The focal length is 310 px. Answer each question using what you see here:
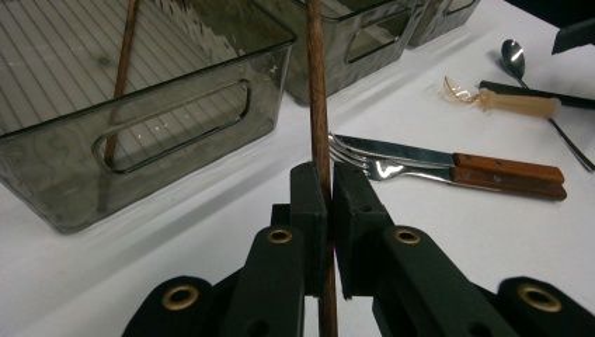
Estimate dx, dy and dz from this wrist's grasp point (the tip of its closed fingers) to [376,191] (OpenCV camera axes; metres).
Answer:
(0.048, 0.009, 0.106)

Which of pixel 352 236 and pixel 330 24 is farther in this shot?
pixel 330 24

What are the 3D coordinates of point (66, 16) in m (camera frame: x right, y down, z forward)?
(-0.201, -0.133, 0.263)

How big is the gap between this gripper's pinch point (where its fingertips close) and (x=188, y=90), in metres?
0.08

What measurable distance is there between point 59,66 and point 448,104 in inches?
13.21

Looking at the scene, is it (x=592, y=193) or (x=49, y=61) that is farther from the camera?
(x=592, y=193)

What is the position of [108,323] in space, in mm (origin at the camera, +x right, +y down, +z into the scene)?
(-90, 74, 144)

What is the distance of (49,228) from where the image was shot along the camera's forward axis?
0.16m

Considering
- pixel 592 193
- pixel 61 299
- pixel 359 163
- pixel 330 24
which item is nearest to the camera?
pixel 61 299

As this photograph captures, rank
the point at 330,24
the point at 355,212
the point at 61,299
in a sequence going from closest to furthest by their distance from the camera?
the point at 355,212 → the point at 61,299 → the point at 330,24

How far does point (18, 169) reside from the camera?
0.11 m

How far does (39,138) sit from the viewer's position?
0.11 metres

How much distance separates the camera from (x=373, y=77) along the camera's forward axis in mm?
297

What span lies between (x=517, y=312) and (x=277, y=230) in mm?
49

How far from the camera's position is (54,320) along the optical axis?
0.14 m

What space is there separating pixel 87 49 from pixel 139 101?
0.554 feet

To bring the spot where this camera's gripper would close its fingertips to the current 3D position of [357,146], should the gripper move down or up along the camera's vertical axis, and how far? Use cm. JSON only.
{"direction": "up", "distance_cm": 2.4}

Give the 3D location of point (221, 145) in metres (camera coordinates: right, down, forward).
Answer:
(-0.049, -0.015, 0.197)

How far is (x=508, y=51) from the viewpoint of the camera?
0.35 m

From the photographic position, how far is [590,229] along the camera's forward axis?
0.24m

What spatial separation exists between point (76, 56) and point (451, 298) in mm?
295

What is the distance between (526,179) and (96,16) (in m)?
0.39

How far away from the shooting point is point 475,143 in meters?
0.27

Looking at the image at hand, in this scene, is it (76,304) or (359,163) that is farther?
(359,163)

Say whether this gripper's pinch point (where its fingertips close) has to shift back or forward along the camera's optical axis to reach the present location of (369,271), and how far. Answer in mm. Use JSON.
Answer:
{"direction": "back", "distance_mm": 34}

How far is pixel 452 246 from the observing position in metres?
0.21

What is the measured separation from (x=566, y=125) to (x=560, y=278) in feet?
0.62
